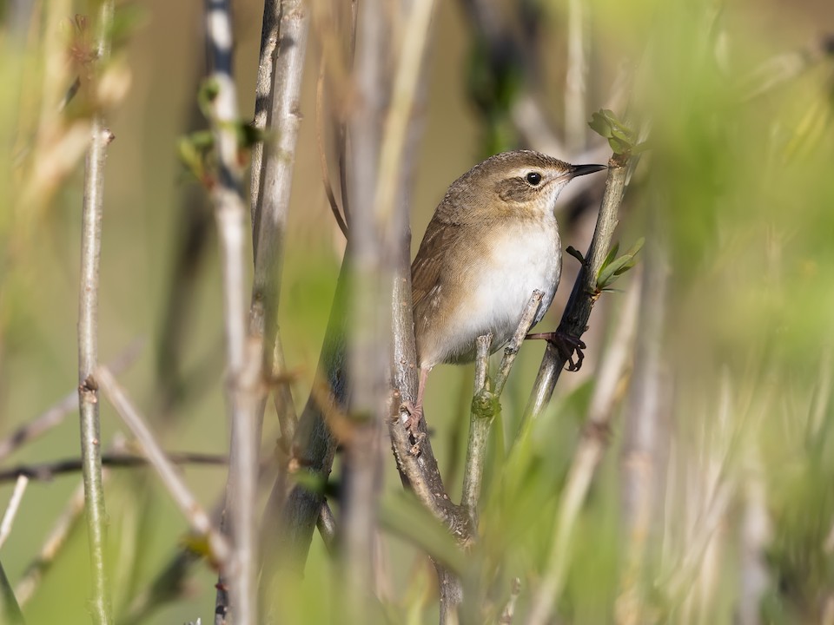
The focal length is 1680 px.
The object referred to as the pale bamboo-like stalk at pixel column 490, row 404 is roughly 68 mm long.
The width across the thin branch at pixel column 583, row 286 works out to 7 mm.
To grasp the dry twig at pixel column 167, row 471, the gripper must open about 4 mm.
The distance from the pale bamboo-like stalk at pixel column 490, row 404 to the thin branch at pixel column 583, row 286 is 57 mm.
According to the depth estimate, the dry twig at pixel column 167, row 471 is 407 mm from the camera.
